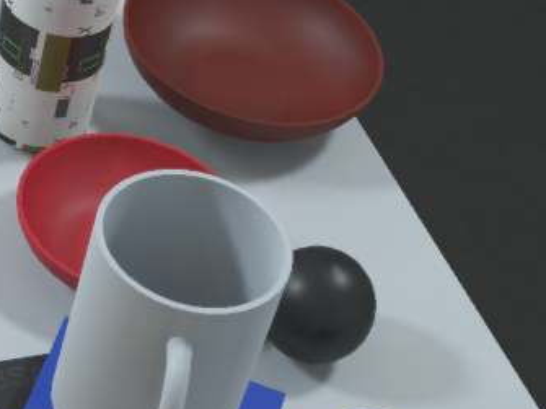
the jar at (x=54, y=26) distance from lens: 98.0 cm
camera-to-spot at pixel (x=222, y=378) distance: 73.9 cm
the bowl at (x=250, y=48) range from camera: 117.9 cm
the spot at pixel (x=69, y=253) or the spot at pixel (x=286, y=49) farther away: the spot at pixel (x=286, y=49)
